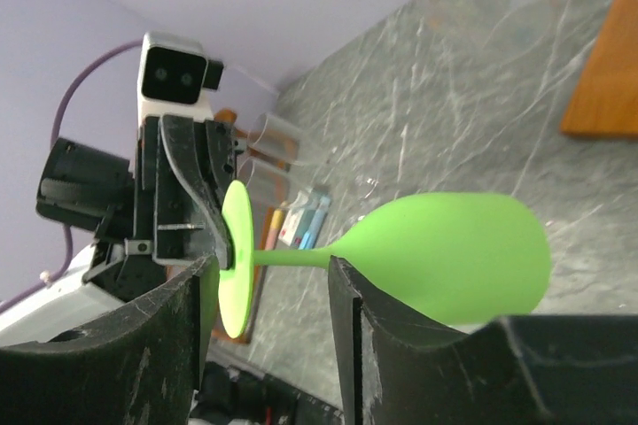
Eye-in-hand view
What is the remaining forward travel for the fingers to reach the green spatula, in millimeters? A rough figure will do.
30 mm.
Given the gripper's current pointing direction, how far ahead of the fingertips is the stem, in millimeters? A rough figure will do.
24 mm.
Could you work out how far sideways the hand must move to line up with the green spatula, in millimeters? A rough figure will do.
Right by 86 mm.
